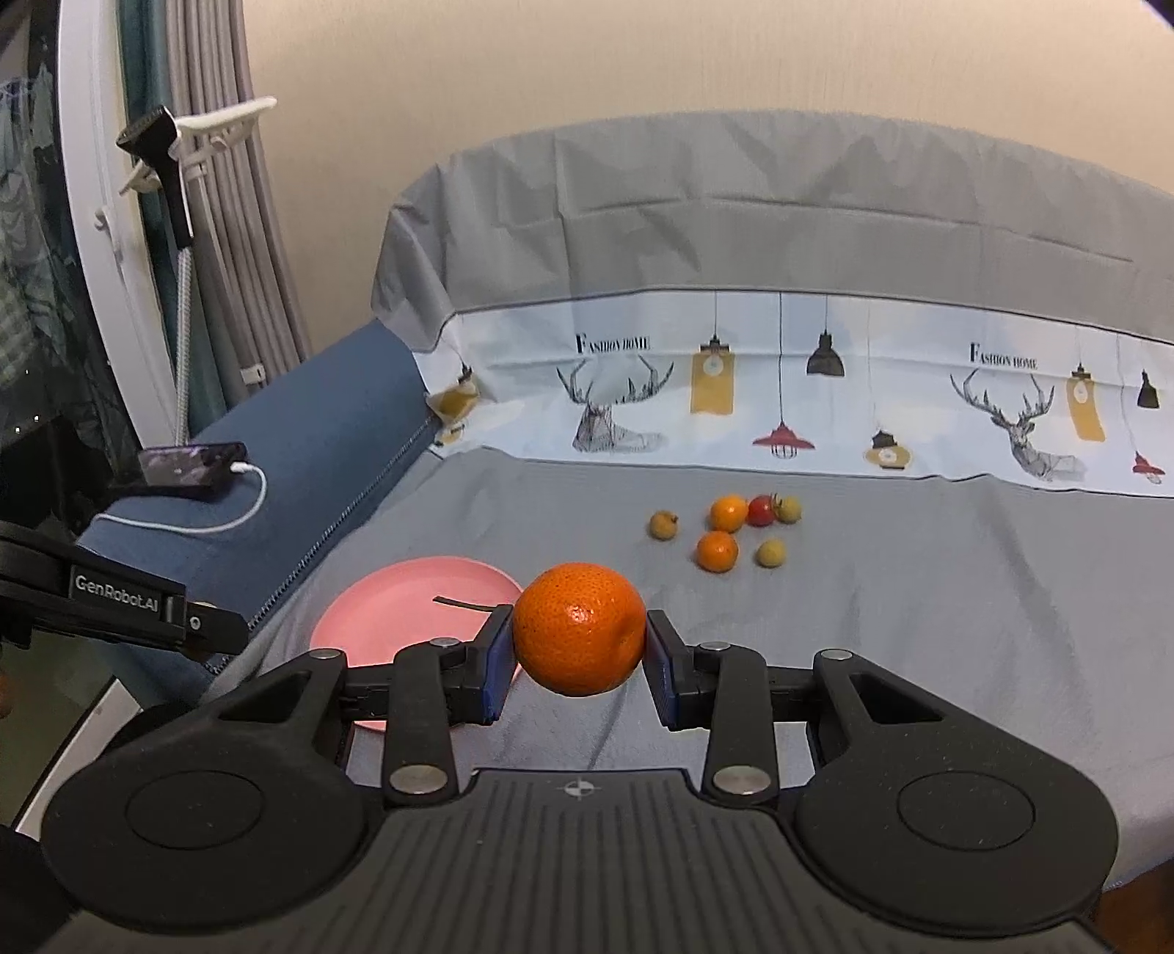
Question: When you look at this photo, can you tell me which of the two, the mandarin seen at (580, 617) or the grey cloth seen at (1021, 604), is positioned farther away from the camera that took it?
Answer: the grey cloth

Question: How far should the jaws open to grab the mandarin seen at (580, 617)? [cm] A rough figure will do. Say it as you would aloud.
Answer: three centimetres

